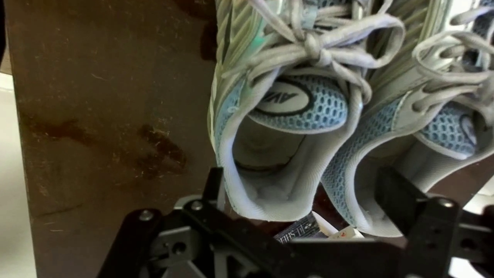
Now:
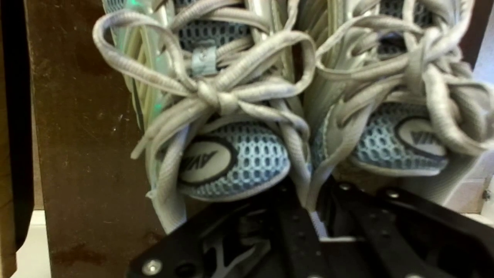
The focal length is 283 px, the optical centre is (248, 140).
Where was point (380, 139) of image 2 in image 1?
moved
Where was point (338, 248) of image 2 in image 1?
on the gripper
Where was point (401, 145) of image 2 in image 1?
moved
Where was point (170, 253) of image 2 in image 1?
on the gripper
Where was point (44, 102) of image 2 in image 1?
out of view
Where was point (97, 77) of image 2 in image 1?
out of view
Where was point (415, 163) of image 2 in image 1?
moved
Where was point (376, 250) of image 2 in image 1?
on the gripper
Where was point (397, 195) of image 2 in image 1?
on the gripper
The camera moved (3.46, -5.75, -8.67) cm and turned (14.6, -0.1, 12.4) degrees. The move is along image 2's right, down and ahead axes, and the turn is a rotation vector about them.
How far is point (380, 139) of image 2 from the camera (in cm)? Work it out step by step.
In image 1: it moved, so can't triangulate
Estimated depth ≈ 11.0 cm
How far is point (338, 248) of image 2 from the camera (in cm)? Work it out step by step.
In image 1: it moves with the camera, so can't triangulate
Estimated depth ≈ 9.2 cm
